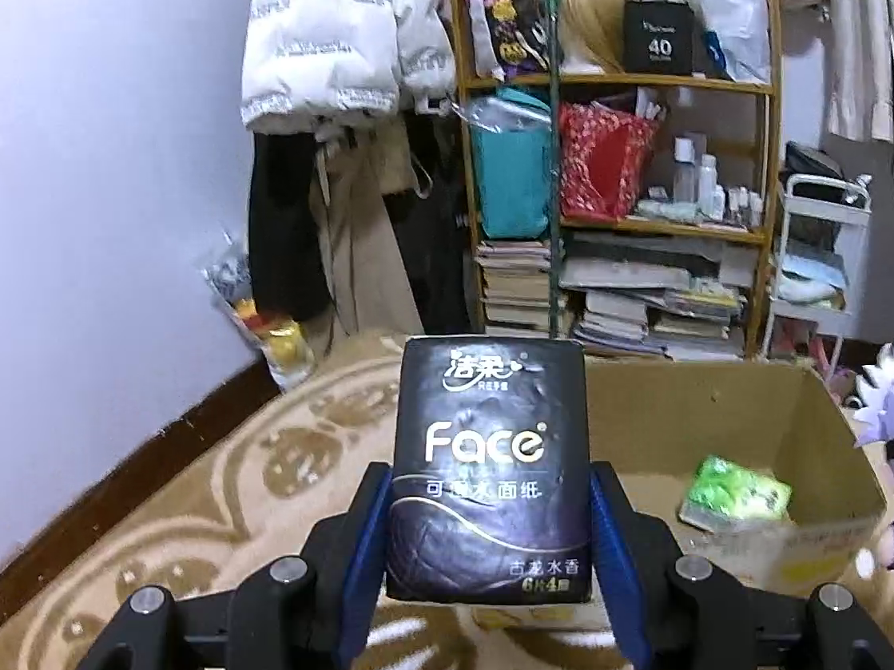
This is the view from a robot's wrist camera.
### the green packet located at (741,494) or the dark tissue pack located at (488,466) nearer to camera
The dark tissue pack

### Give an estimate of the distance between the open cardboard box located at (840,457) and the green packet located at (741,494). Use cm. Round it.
8 cm

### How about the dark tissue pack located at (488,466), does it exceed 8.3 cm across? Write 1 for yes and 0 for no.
0

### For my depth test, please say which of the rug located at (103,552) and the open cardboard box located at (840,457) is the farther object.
The rug

